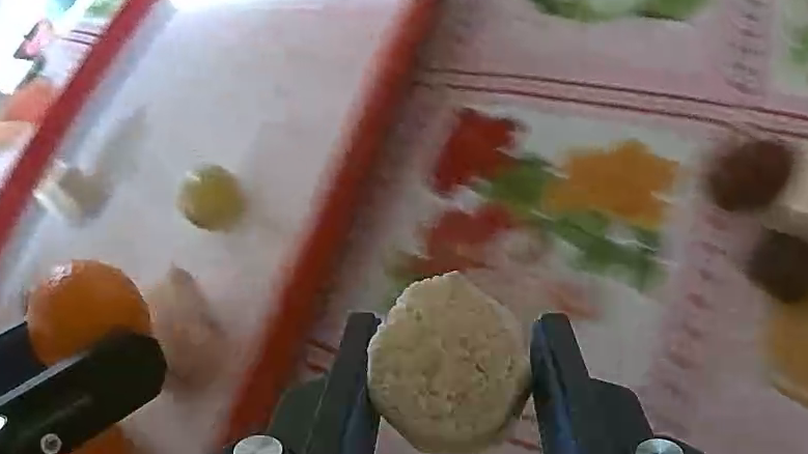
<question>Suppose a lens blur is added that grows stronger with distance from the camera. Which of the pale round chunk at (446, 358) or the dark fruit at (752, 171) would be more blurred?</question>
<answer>The dark fruit.</answer>
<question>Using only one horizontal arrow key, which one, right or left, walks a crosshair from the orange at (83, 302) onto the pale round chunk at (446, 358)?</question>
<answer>Right.</answer>
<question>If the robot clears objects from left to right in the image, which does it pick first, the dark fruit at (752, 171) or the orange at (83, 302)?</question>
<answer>The orange.</answer>
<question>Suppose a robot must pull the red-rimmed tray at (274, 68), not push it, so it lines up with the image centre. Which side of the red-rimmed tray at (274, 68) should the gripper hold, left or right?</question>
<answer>Right.</answer>
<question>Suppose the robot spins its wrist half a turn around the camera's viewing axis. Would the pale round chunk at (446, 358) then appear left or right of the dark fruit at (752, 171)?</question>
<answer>Right.</answer>
